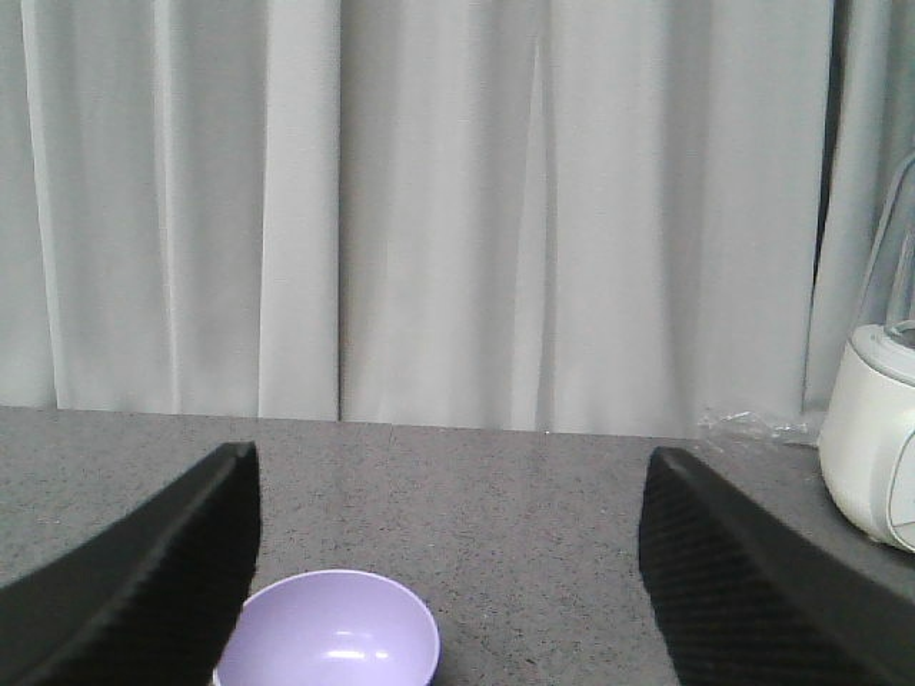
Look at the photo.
left-right and up-down from the tool axis to the bowl located at <329, 628>: 8.4 cm to the left, 30.1 cm down
TCP approach offset of the bowl located at <329, 628>: 27.7 cm
